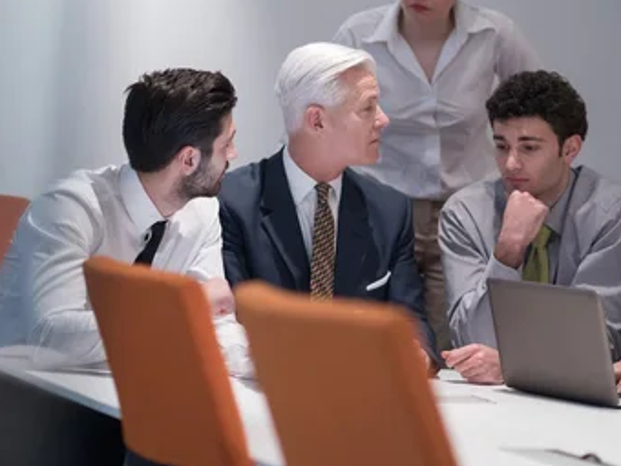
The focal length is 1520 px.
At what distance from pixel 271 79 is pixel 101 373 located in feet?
7.70

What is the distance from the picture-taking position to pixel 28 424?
4.14m

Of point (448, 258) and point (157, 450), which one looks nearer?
point (157, 450)

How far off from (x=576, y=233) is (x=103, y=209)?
1448 millimetres

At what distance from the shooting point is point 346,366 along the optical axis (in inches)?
82.5

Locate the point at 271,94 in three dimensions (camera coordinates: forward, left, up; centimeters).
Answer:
(587, 15, 54)

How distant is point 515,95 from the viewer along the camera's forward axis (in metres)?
4.64

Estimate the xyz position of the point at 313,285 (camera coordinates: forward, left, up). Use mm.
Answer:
(4159, -8, -145)

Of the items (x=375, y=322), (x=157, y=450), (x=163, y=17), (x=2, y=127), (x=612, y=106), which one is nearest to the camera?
(x=375, y=322)

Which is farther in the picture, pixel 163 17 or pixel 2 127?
pixel 163 17

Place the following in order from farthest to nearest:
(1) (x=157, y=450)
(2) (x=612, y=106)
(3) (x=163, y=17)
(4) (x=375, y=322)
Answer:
(2) (x=612, y=106), (3) (x=163, y=17), (1) (x=157, y=450), (4) (x=375, y=322)

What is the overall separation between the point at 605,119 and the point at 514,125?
2.33 meters

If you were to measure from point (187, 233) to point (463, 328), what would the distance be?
2.90 feet

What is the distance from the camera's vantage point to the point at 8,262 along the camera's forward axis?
13.2ft

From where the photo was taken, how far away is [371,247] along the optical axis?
425cm

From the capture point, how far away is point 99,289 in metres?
3.07

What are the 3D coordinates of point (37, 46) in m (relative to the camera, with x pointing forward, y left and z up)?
(4.13, 0.75, 0.51)

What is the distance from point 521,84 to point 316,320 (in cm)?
266

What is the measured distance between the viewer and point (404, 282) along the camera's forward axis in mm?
4311

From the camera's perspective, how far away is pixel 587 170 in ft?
15.4

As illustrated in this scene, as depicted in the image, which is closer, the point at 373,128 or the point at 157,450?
the point at 157,450

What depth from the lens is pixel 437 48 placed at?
17.2 ft

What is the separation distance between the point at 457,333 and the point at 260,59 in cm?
176
